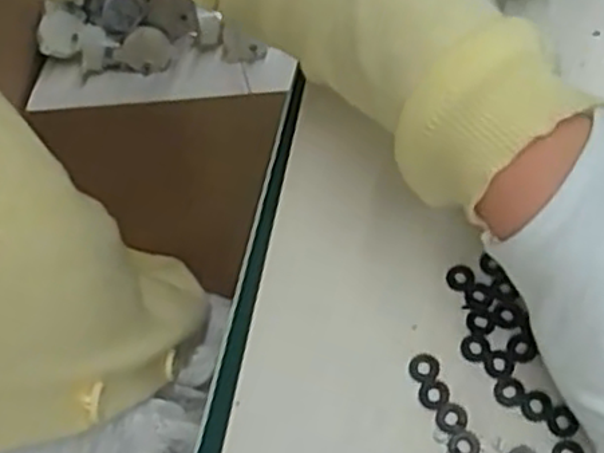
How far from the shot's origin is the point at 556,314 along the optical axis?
0.24 metres

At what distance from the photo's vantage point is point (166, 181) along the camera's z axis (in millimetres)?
499

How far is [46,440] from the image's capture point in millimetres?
247

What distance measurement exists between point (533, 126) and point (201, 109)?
0.900ft

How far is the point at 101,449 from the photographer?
10.69 inches

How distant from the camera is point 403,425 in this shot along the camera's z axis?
278mm

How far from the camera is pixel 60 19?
0.61m

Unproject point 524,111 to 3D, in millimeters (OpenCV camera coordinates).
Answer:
(69, -35, 243)

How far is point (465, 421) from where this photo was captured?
0.27m

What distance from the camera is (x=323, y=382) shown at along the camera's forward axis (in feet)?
0.96

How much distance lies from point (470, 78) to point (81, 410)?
6.12 inches

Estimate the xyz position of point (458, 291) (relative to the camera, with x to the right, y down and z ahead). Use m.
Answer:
(0.059, 0.024, 0.300)

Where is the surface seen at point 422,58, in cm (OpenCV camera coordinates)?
(3.9, -5.5, 25.9)

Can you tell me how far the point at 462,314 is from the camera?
29.5cm
